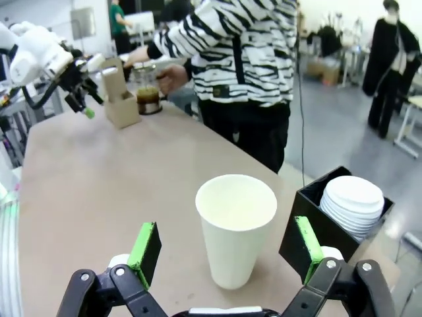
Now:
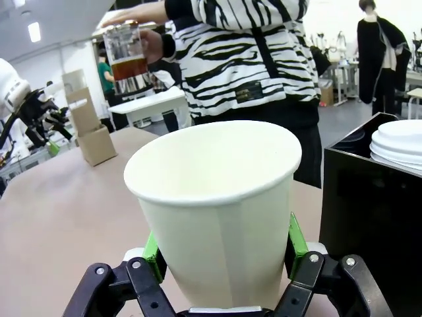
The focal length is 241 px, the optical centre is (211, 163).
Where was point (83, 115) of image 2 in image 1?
[113, 82]
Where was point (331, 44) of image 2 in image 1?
[347, 28]
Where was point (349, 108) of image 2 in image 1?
[351, 93]
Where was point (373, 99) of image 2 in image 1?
[375, 94]
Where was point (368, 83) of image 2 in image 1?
[373, 78]
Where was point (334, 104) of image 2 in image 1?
[338, 84]
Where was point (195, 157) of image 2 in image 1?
[237, 188]
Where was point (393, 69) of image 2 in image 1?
[401, 73]
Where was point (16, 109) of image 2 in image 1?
[56, 77]
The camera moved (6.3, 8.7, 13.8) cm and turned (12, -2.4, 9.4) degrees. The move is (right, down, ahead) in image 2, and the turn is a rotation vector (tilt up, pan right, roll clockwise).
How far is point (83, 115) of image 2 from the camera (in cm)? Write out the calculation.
In image 1: (113, 82)
Lens distortion: too large to triangulate
Depth ≈ 66.2 cm
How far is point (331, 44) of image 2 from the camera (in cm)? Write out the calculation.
In image 1: (347, 28)
Lens distortion: too large to triangulate
Depth ≈ 411.3 cm
